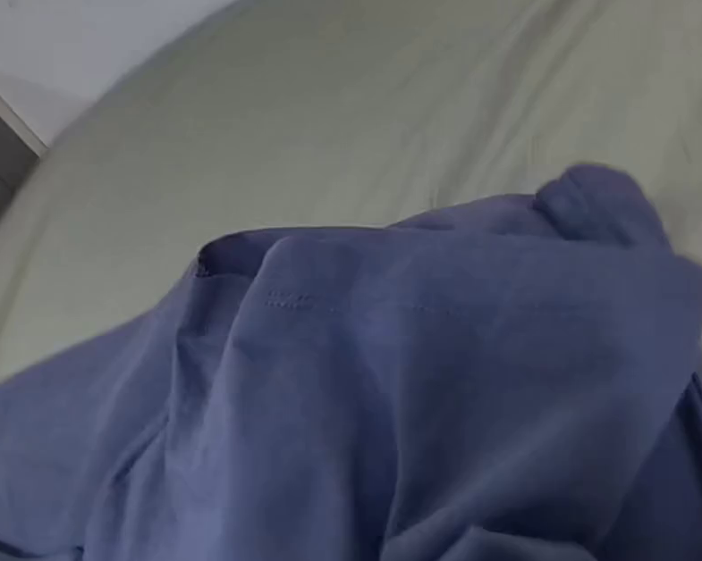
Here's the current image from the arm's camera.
i need the depth for the spot at pixel 336,55
approx. 394 millimetres

i need the depth for the spot at pixel 184,191
approx. 365 millimetres

i need the depth for the spot at pixel 697,3
approx. 236 millimetres

i need the depth for the spot at pixel 379,11
approx. 435 millimetres

i need the depth for the spot at pixel 694,154
approx. 161 millimetres

